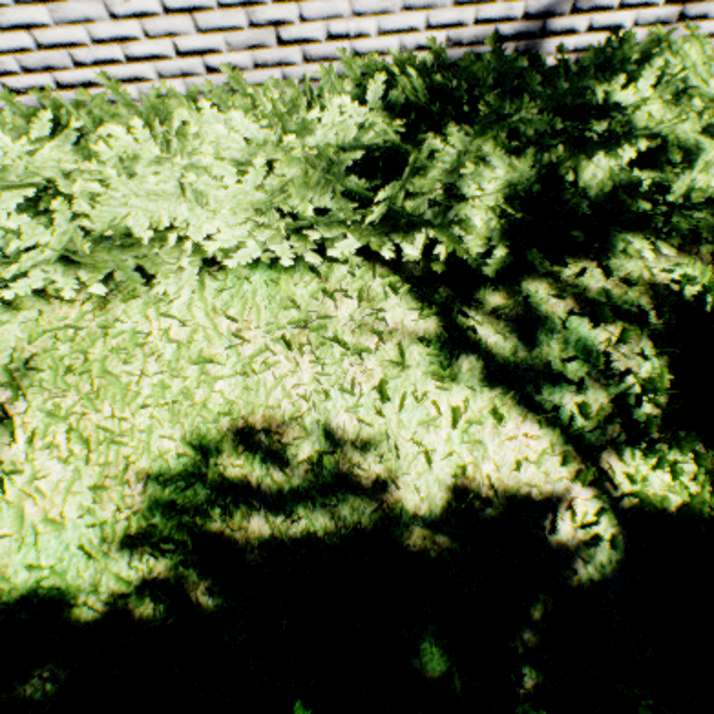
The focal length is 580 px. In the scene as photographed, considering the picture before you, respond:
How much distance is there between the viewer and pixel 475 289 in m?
3.36

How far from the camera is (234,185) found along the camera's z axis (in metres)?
2.69

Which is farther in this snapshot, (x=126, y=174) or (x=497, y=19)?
(x=497, y=19)

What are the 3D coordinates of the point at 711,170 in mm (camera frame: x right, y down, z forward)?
(1826, -972, 2998)

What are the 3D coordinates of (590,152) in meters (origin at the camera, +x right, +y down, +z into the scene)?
(1.15, -1.01, 2.83)

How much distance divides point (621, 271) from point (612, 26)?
1.29m

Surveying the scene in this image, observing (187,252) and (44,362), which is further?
(44,362)

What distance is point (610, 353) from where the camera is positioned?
3017 mm

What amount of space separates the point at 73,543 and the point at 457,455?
2.07 meters

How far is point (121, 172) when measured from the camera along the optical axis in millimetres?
2586

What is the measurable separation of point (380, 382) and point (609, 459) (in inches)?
48.5

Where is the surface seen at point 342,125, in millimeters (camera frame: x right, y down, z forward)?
(-70, -1085, 2625)

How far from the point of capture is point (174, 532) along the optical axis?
125 inches

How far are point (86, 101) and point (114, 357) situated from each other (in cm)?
137

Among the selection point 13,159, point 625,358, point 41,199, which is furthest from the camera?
point 625,358

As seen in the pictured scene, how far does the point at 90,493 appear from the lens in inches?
124

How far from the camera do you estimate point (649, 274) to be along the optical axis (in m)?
3.14

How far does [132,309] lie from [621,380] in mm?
2658

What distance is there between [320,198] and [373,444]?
1.32m

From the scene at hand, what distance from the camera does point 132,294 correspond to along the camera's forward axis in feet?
10.2

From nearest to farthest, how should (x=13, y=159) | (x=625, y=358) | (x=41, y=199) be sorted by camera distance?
(x=13, y=159)
(x=41, y=199)
(x=625, y=358)

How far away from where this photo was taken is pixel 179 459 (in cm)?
317

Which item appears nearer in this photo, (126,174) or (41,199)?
(126,174)
